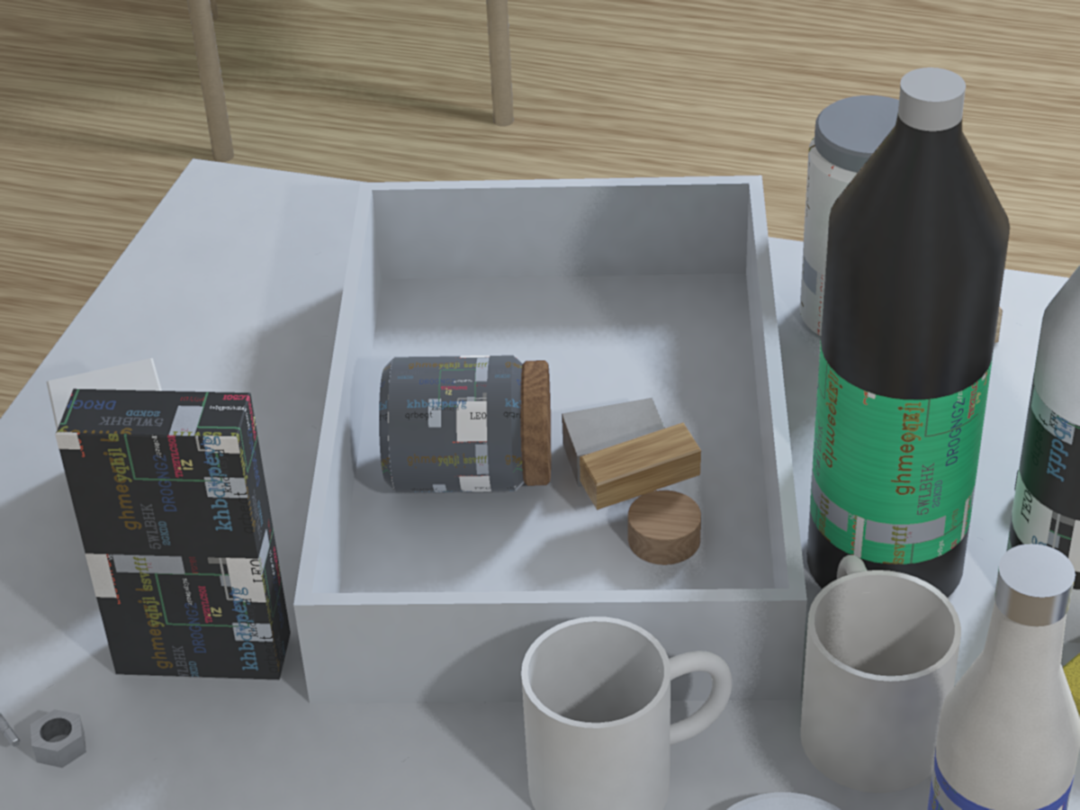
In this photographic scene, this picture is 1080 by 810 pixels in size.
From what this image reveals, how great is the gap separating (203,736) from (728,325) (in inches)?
17.57

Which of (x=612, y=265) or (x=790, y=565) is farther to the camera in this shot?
(x=612, y=265)

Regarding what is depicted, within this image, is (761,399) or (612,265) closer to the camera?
(761,399)

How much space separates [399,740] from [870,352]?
31.6 centimetres

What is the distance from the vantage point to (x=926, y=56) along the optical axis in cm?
287.3

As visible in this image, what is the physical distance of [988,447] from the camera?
1.226m

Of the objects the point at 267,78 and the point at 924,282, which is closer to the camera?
the point at 924,282

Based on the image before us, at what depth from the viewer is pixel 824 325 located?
1.043 m

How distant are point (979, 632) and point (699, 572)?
157mm

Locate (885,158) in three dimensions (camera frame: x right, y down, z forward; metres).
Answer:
(0.164, -0.117, 0.976)

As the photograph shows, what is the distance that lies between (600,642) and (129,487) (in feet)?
0.810

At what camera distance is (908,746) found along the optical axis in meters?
1.011

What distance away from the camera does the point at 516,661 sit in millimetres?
1066

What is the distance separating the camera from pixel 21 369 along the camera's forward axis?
2412mm

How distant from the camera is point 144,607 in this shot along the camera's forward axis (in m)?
1.075

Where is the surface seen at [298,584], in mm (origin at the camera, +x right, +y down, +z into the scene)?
(-124, 92, 1054)

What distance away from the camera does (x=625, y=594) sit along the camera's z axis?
104.0 centimetres
